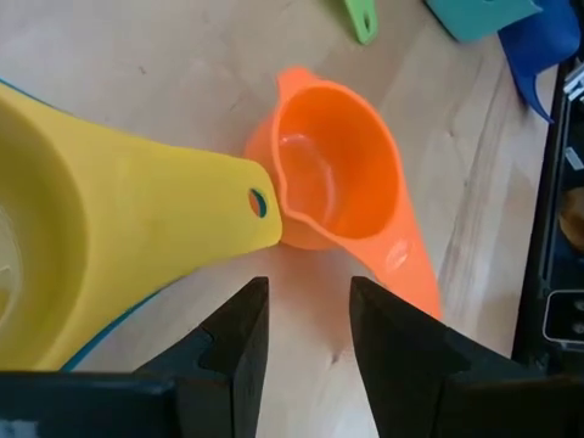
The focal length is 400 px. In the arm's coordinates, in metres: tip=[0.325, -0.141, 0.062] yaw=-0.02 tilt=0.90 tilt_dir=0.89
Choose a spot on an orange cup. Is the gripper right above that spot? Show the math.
Orange cup: at (337, 183)
Going straight down, the gripper lands at: (201, 310)
Gap right in the picture: about 0.066 m
Gap up in the picture: about 0.067 m
Picture right, in the arm's axes = (cos(yaw), sin(yaw)) = (cos(-0.02), sin(-0.02)) = (1.000, -0.020)
Picture up, in the arm's axes = (-sin(yaw), cos(yaw)) = (0.020, 1.000)
Move = gap right * picture right + gap up * picture up = 0.066 * (1.000, -0.020) + 0.067 * (0.020, 1.000) = (0.067, 0.066) m
Target = tip + move = (0.325, -0.141) + (0.067, 0.066) = (0.392, -0.075) m
Length of the move = sqrt(0.067^2 + 0.066^2) = 0.094 m
Lined up (within 0.02 m)? 0.094 >= 0.02, so no
